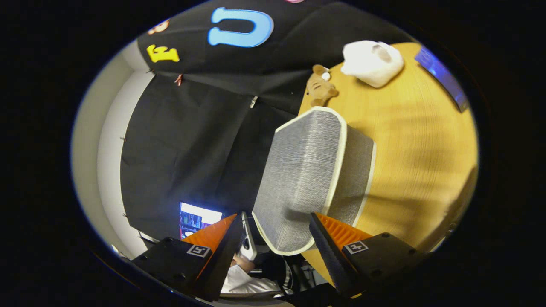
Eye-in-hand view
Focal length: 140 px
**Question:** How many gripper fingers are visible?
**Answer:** Two gripper fingers.

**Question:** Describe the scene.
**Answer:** A fisheye view shows a light wooden surface with a grey fabric box, a small brown plush toy and a white object on it. Black cloth with colourful letters hangs behind, and a lit screen is visible lower down. Two black and orange gripper fingers reach in from the bottom.

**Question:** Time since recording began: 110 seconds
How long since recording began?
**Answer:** 110 seconds.

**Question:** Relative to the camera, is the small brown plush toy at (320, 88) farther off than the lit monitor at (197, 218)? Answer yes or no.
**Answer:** No.

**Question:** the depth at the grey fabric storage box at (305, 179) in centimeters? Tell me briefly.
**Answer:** Around 18.1 cm.

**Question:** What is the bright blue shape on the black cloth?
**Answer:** It is a blue letter U.

